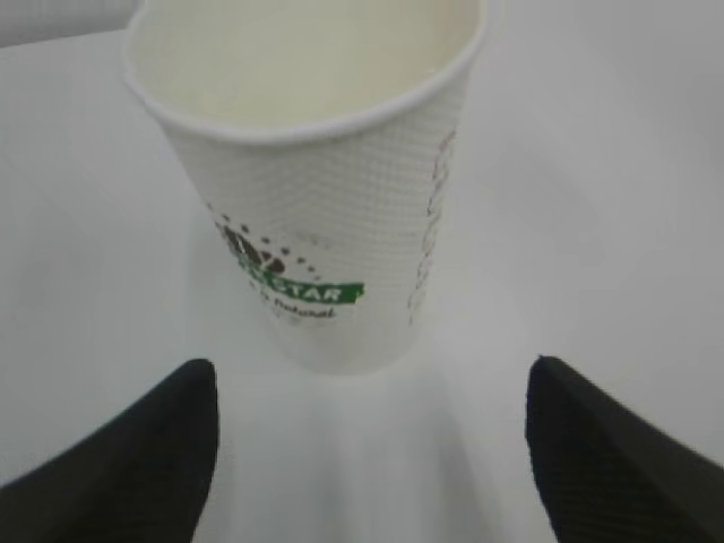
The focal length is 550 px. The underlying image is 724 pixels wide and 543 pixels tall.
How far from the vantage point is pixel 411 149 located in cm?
11.9

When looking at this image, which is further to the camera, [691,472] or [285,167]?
[285,167]

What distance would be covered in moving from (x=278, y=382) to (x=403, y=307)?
55 mm

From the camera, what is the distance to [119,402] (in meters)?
0.194

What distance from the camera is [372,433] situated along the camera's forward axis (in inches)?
7.09

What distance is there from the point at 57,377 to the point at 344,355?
10.5 centimetres

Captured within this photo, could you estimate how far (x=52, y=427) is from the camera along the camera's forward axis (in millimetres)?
189

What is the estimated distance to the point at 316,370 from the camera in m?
0.198

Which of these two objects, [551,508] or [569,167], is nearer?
[551,508]

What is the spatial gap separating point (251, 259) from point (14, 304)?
0.446ft

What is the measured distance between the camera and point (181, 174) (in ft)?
0.901

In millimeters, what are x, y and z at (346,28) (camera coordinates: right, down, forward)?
(-5, -69, 173)

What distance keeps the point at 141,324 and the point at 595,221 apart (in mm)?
188

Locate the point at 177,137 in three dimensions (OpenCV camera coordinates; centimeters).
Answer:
(-3.8, -2.4, 11.4)

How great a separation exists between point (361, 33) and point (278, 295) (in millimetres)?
84

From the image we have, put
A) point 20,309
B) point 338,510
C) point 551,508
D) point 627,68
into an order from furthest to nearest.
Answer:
point 627,68 → point 20,309 → point 338,510 → point 551,508

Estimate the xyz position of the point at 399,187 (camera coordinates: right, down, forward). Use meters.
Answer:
(0.009, -0.015, 0.126)

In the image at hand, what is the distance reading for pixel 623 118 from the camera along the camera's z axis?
279mm

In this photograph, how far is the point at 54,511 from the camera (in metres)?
0.066

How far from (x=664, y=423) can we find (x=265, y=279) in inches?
5.16

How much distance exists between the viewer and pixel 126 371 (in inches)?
7.96

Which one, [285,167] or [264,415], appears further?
[264,415]

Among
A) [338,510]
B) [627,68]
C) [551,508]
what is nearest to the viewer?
[551,508]
